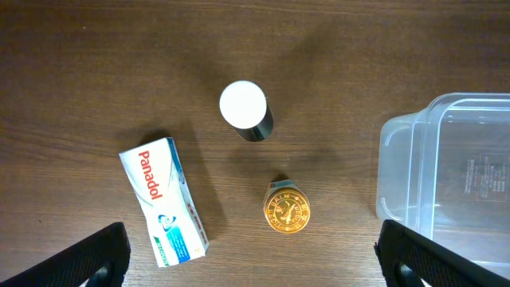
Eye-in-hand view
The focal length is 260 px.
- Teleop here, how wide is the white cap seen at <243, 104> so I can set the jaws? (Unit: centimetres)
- 3.1cm
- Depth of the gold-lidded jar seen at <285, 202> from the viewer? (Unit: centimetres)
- 22.3cm
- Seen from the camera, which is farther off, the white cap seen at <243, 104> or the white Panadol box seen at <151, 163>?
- the white Panadol box
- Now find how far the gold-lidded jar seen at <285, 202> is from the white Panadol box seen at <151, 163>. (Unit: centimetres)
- 13.2cm
